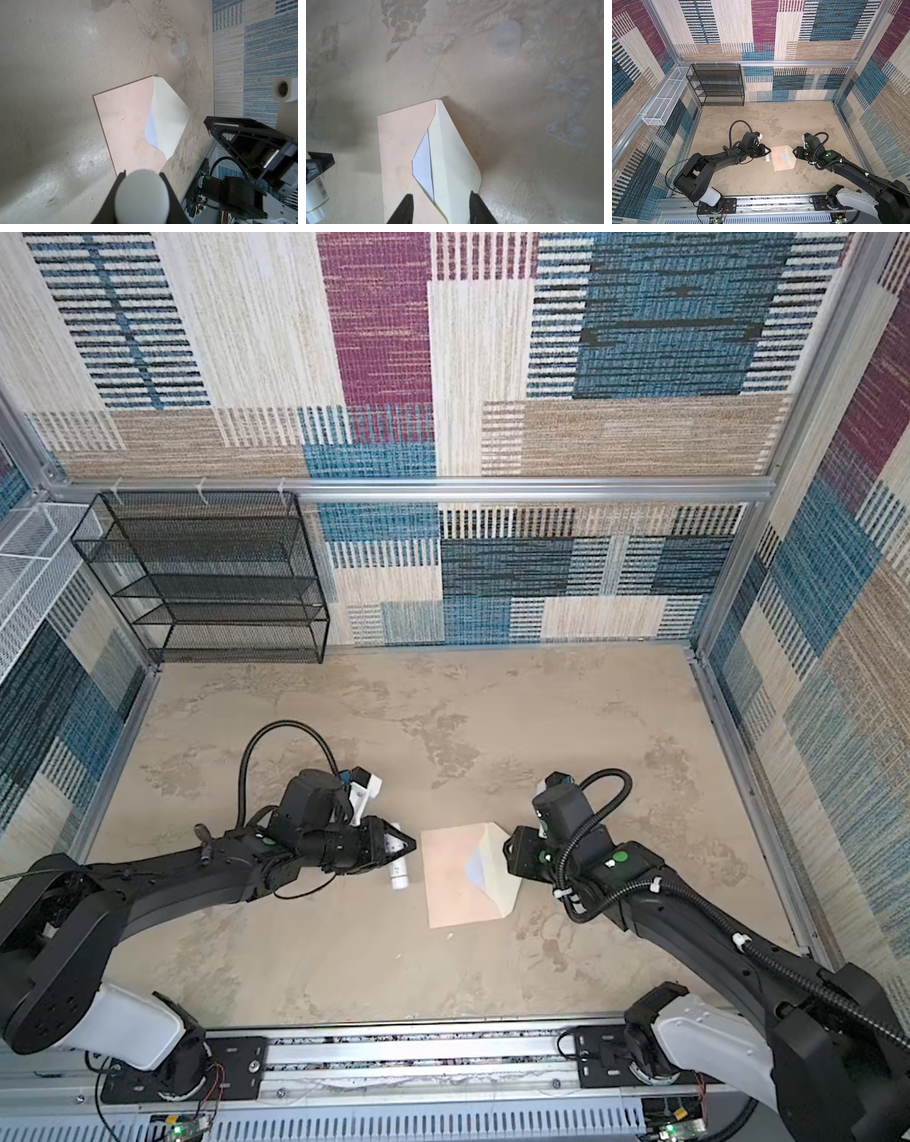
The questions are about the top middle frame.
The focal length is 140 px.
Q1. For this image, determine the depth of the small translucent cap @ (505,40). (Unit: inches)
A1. ~6.0in

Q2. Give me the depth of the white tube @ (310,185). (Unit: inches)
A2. ~6.3in

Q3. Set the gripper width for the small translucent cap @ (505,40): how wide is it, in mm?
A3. ~30mm

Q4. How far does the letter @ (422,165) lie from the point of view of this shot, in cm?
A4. ~19.0cm

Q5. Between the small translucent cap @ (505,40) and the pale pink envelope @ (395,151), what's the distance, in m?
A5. ~0.195m

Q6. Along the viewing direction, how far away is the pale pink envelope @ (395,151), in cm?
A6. ~21.2cm

